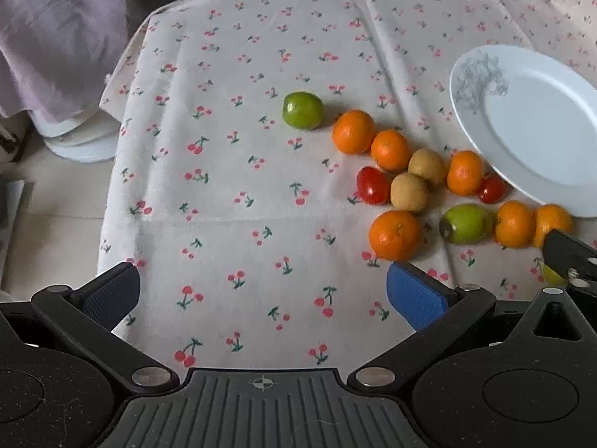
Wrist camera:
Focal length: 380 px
**Question:** If only the right half of the picture were kept, would the part of the white plate near (532, 118) be cropped out?
**Answer:** no

**Question:** Which half of the photo, left or right, would you crop off to get rid of the part of the white plate near (532, 118)?
**Answer:** right

